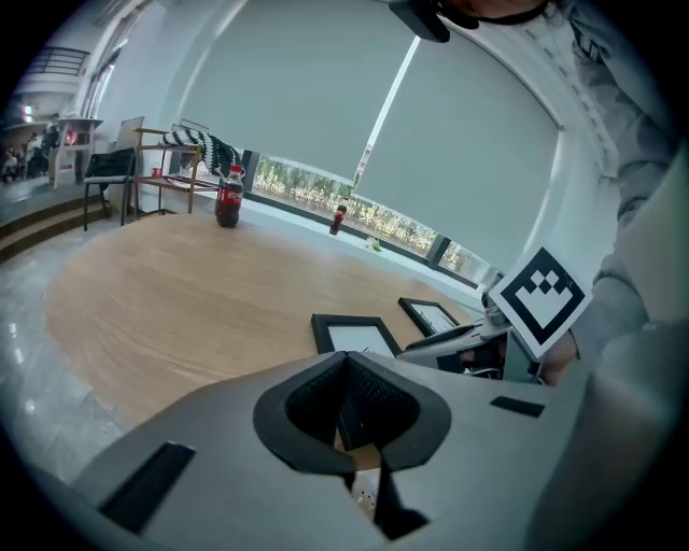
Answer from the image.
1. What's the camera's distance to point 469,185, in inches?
39.4
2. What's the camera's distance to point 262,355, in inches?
5.6
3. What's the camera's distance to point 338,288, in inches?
12.6
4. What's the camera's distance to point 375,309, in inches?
11.8
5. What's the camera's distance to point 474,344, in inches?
4.5
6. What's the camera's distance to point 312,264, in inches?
14.7
